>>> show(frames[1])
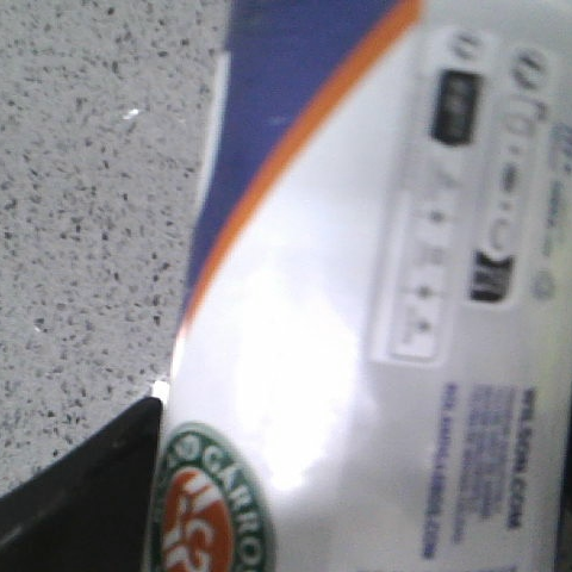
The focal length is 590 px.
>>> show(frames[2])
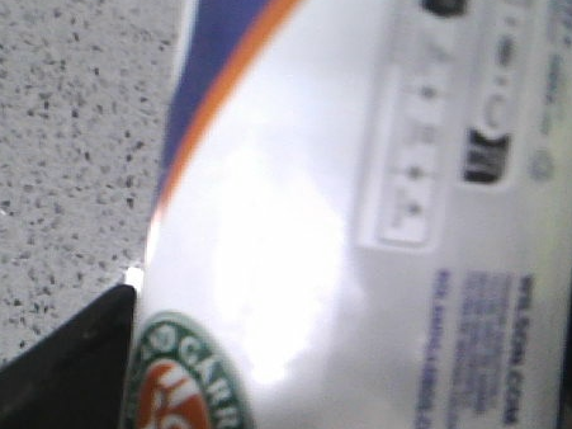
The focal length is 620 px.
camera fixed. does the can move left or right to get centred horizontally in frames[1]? Left
